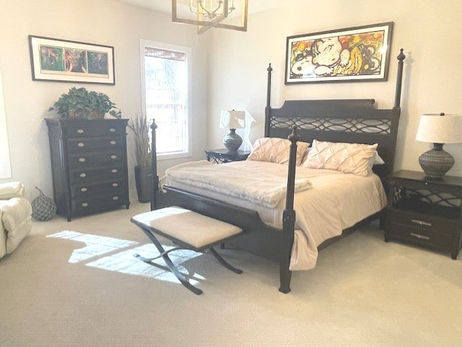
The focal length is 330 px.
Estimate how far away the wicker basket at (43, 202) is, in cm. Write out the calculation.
Edges: (38, 187), (38, 221)
Physical span ~ 39.9 cm
Apparent span = 221 - 187 = 34 px
Depth = focal length * physical span / apparent span = 330 * 39.9 / 34 = 387.3 cm
